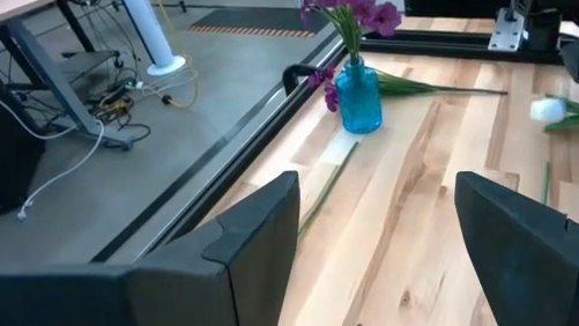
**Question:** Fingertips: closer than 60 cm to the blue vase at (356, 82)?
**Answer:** yes

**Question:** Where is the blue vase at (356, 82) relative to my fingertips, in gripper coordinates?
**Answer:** right: 0.4 cm, down: 7.5 cm, forward: 42.6 cm

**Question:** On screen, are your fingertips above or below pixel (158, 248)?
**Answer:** above

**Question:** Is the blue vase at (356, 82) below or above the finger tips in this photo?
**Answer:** above

